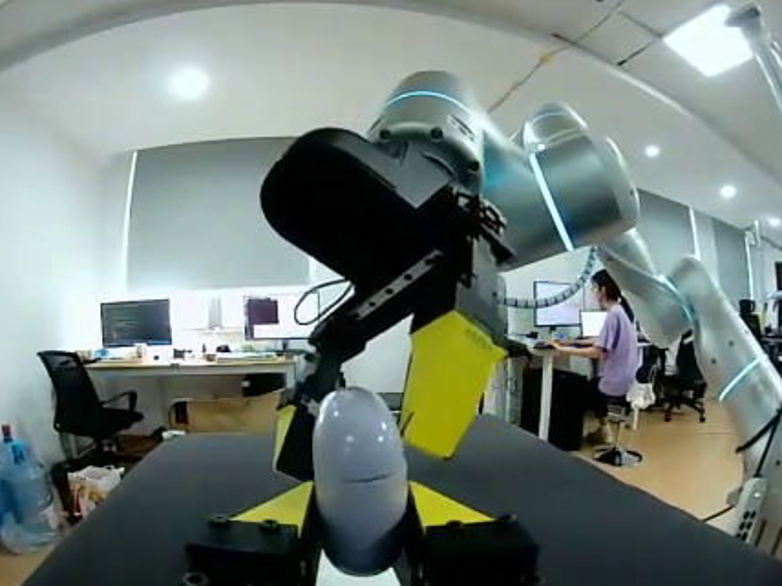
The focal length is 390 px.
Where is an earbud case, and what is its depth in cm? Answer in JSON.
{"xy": [357, 477], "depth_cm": 9.0}
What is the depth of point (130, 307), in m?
2.325
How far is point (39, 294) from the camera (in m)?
1.835
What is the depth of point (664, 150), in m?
2.273
